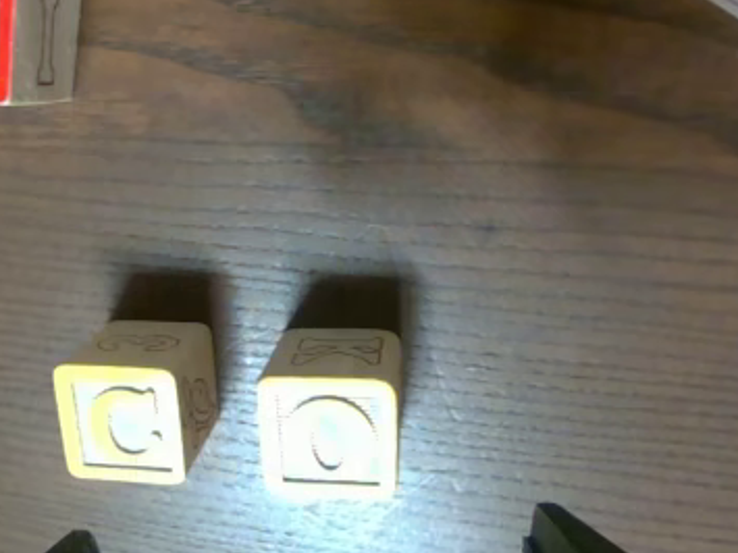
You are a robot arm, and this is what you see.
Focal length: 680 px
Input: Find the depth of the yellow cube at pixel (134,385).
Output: about 6.0 inches
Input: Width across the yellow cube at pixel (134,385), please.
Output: about 1.5 inches
